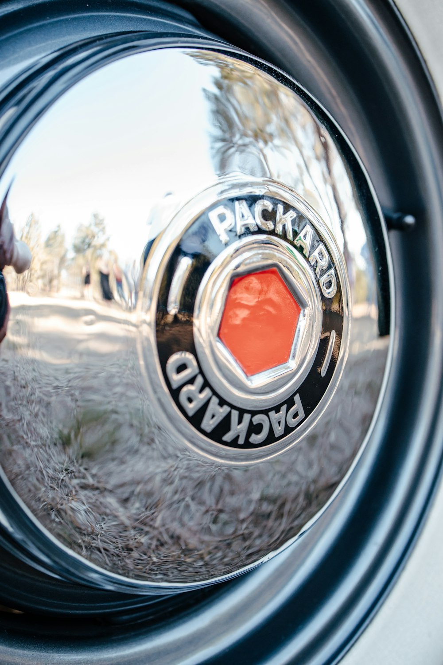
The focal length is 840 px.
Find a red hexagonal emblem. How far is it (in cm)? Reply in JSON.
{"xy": [259, 321], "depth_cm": 38.6}
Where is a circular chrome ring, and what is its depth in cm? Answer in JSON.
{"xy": [213, 314], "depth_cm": 37.1}
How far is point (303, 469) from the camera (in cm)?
43.6
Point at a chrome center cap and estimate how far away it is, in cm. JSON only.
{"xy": [244, 320], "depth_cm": 38.1}
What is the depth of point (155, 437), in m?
0.38
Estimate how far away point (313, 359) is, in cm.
41.2
